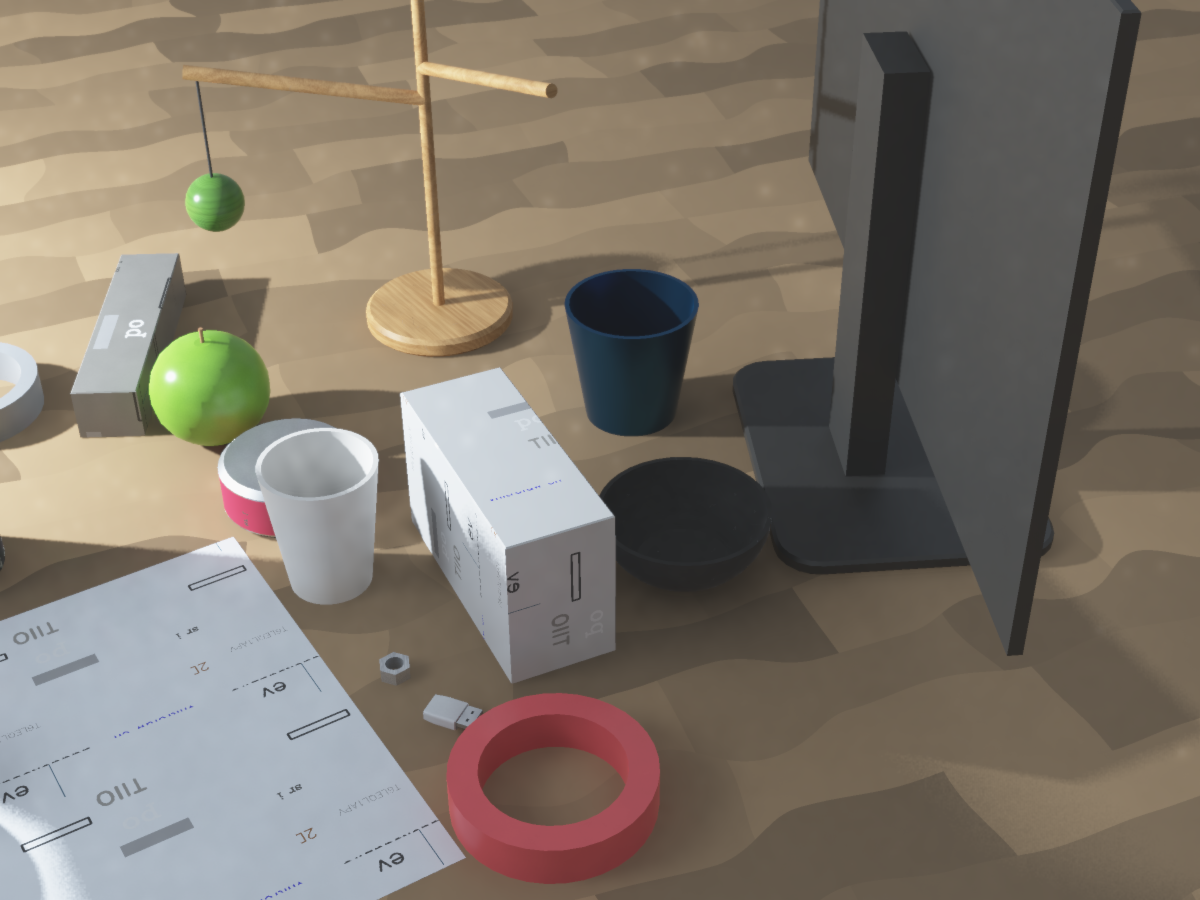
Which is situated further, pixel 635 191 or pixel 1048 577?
pixel 635 191

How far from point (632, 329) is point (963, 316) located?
0.317 m

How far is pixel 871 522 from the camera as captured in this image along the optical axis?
41.44 inches

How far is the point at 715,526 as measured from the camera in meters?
1.053

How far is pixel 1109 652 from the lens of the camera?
973 millimetres

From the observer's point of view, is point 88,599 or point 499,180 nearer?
point 88,599

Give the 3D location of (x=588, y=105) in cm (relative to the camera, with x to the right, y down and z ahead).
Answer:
(-1.0, -30.7, 155.1)

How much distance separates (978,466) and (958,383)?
0.171 feet

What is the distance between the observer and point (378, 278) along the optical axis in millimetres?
1310

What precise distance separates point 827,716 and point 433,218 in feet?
1.554

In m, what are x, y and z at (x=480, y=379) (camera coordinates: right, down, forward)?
(-0.070, -0.042, 1.025)

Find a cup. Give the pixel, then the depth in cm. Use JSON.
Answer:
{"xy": [631, 367], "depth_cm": 110.0}

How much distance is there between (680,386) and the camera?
114.1 cm

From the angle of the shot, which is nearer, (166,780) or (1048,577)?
(166,780)

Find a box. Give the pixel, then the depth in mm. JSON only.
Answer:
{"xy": [128, 345], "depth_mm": 1169}

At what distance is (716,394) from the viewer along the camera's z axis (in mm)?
1182

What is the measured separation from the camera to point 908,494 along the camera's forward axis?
3.526 ft

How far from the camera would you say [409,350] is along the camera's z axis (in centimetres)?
121.9

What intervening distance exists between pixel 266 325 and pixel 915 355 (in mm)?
494
